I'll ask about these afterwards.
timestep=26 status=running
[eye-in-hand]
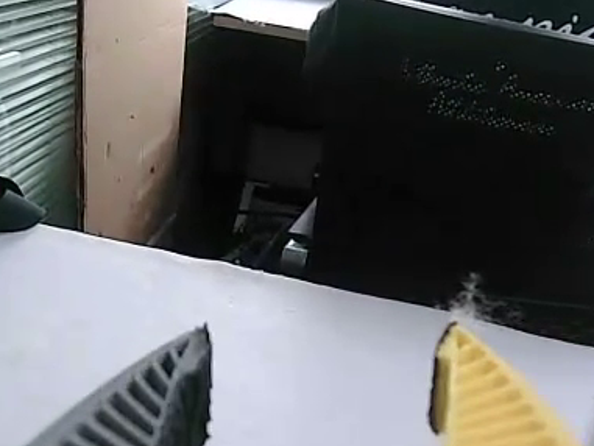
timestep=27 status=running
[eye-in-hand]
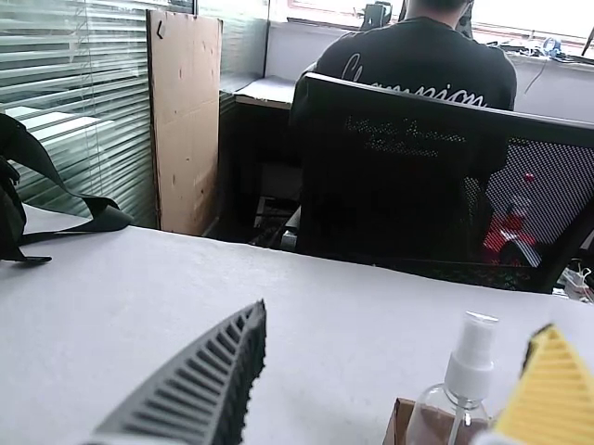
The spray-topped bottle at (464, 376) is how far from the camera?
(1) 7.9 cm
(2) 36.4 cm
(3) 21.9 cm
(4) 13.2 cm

3

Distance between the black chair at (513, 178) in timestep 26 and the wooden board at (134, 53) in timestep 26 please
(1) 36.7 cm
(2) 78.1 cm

2

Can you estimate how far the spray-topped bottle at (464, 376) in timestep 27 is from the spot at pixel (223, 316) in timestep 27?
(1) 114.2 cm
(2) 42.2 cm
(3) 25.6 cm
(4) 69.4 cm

3

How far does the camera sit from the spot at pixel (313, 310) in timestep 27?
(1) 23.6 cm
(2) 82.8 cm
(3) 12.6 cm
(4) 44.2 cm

4

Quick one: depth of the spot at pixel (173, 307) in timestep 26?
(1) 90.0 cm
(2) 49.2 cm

2

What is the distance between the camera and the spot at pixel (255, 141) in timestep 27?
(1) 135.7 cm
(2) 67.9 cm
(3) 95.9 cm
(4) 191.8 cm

4

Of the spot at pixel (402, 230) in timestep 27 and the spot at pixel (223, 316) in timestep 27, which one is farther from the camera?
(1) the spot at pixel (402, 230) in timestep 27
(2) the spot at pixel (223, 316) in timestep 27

1

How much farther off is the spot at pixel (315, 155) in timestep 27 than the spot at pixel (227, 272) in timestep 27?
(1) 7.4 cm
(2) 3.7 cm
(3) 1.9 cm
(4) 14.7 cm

4

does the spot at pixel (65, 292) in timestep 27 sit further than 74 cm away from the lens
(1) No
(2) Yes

1

